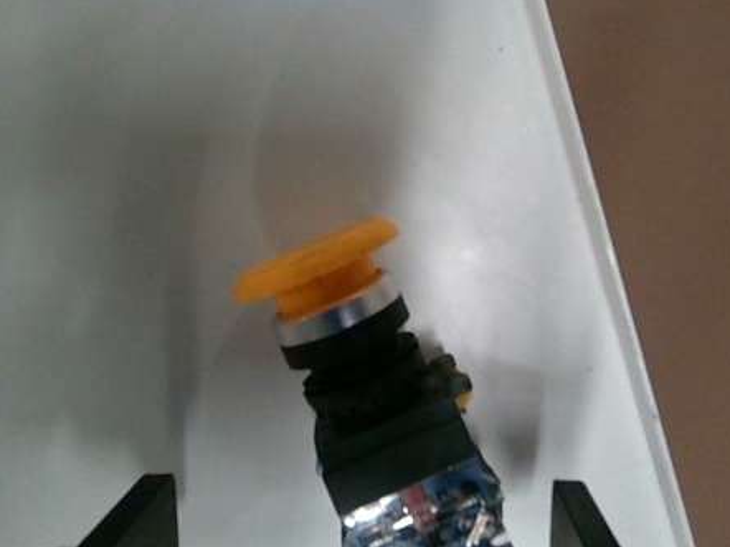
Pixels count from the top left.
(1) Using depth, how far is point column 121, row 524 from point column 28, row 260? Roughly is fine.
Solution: The distance is about 7 cm.
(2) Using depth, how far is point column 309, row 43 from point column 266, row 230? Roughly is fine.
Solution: The distance is about 5 cm.
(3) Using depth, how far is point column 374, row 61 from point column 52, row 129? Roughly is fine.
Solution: The distance is about 8 cm.
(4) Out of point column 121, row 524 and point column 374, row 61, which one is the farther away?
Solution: It's point column 374, row 61.
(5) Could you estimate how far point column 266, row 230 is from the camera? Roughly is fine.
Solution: Depth: 16 cm.
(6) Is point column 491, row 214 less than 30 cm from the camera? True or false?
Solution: True.
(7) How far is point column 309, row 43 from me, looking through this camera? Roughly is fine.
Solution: Roughly 16 cm from the viewpoint.
